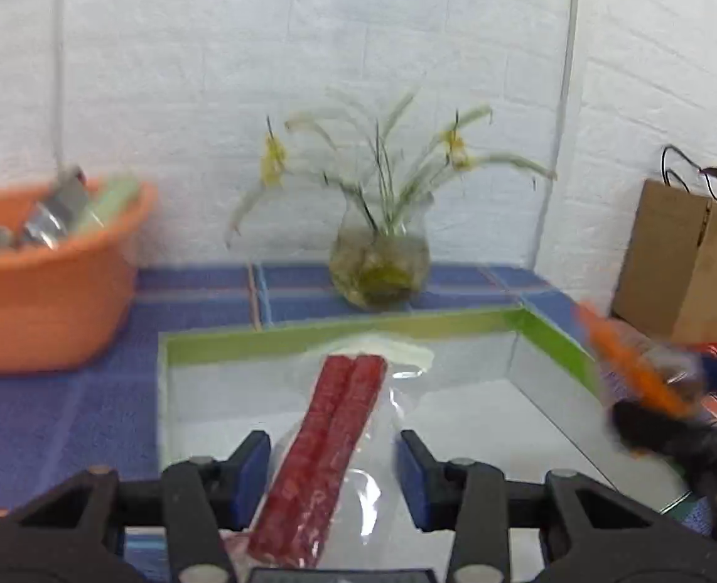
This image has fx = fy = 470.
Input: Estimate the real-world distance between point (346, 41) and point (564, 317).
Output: 41.5 cm
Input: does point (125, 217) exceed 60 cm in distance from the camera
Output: no
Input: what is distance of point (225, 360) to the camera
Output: The camera is 27.4 cm from point (225, 360).
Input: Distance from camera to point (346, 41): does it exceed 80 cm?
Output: no
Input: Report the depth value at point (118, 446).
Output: About 26.7 cm.
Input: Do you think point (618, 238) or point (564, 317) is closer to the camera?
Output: Point (564, 317), I think.
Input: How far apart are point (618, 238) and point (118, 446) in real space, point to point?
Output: approx 77.7 cm
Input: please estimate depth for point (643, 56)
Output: 57.9 cm or so.
